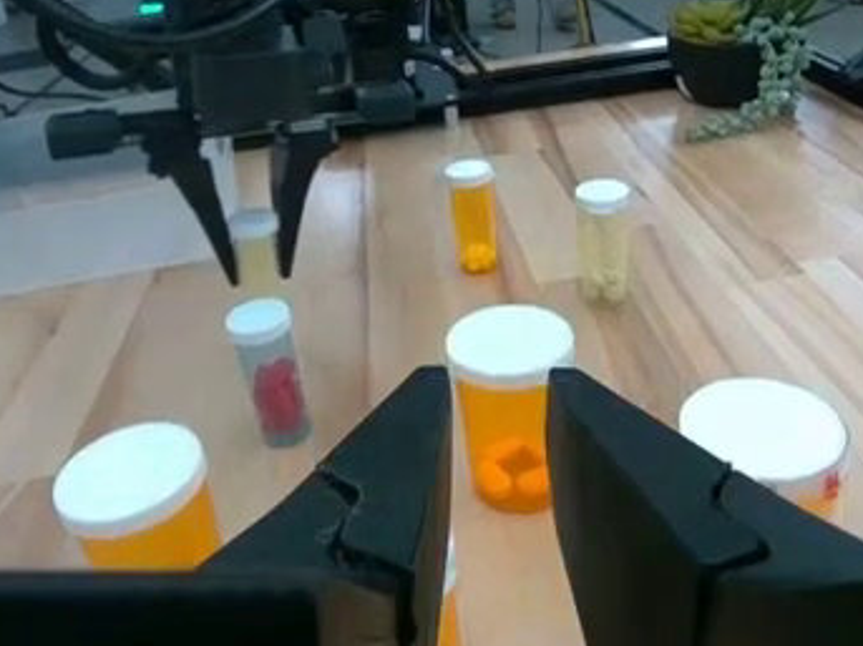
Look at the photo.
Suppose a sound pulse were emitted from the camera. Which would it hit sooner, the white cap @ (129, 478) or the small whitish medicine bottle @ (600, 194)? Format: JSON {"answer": "the white cap"}
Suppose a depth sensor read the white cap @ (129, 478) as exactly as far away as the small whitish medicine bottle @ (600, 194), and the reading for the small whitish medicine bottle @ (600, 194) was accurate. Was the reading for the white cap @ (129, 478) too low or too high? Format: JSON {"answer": "too high"}
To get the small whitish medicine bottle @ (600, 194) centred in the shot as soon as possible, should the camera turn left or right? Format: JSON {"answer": "right"}
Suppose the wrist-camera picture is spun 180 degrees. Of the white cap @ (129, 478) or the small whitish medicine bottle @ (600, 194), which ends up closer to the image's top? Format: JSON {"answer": "the white cap"}
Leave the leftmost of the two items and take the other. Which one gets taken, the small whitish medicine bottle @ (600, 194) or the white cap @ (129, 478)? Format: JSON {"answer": "the small whitish medicine bottle"}
